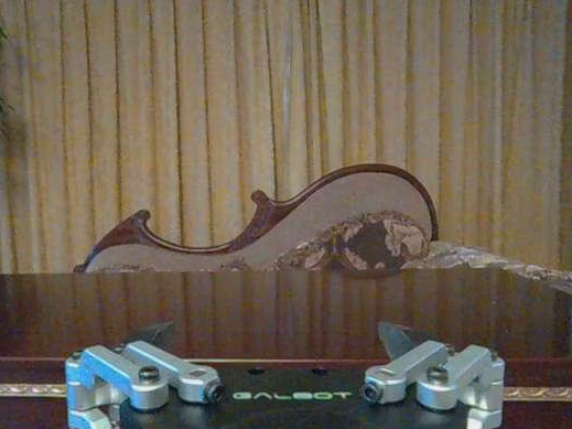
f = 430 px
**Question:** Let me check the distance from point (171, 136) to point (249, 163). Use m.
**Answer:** about 0.49m

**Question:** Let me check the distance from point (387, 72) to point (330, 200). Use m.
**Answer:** about 1.01m

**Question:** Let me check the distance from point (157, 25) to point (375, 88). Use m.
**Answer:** about 1.31m

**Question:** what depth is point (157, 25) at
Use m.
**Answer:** about 2.48m

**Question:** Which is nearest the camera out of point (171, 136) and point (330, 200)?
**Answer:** point (330, 200)

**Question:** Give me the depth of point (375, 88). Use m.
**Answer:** about 2.54m

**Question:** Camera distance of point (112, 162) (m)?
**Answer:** about 2.51m

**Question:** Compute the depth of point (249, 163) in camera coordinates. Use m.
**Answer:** about 2.51m

